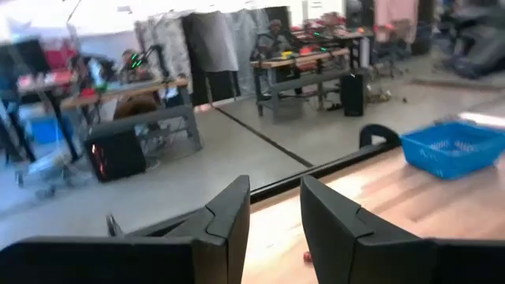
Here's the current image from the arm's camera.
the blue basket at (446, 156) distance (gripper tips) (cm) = 44.8
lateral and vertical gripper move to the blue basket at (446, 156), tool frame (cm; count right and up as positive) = [31.4, -11.1]
